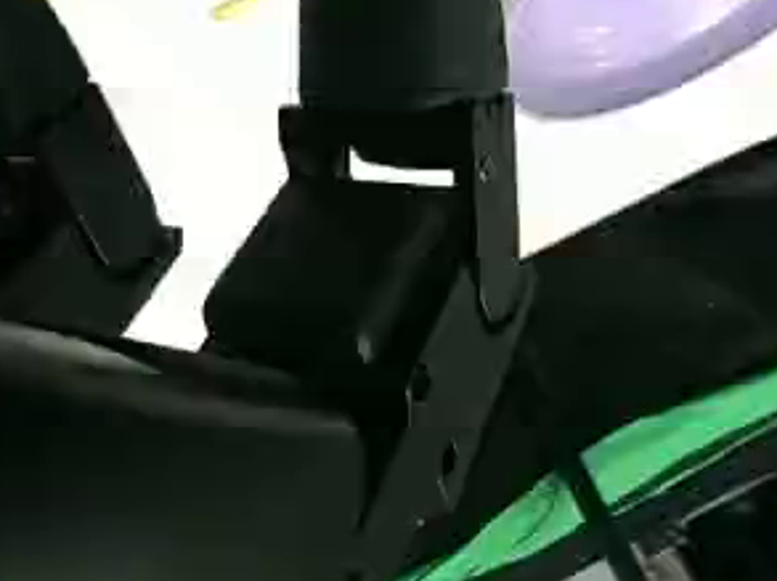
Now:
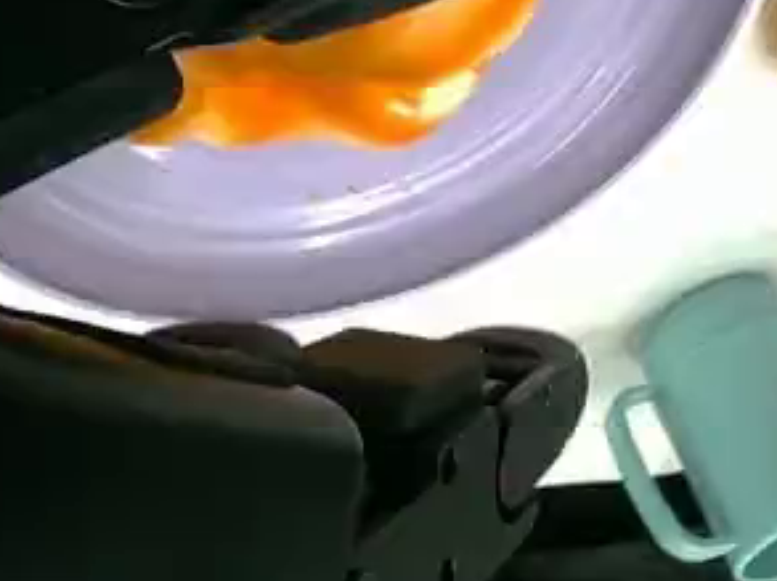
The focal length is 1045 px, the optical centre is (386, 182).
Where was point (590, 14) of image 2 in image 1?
out of view
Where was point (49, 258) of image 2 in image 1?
[542, 102]
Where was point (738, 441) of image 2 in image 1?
out of view
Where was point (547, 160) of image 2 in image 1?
out of view
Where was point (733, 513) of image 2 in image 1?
out of view
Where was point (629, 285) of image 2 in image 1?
out of view
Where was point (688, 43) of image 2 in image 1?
out of view
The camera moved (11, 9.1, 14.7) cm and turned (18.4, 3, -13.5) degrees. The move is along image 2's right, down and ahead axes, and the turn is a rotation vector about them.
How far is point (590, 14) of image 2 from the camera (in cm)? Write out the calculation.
Match in image 1: out of view, so can't triangulate
Estimated depth ≈ 25.8 cm
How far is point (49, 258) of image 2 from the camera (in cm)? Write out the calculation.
Match in image 1: (542, 102)
Lens distortion: small
Corrected for the turn = (542, 102) rotated by (-18.4, -3, 13.5) degrees = (465, 473)
Parallax in x = 465 - 49 = 416 px
Pixels from centre = 465 - 386 = 79 px
Depth = (focal length × move right - pixels from centre × move ahead) / parallax = (1045 × 11 - 79 × 14.7) / 416 = (11495 - 1161.3) / 416 = 10333.7 / 416 = 24.8 cm
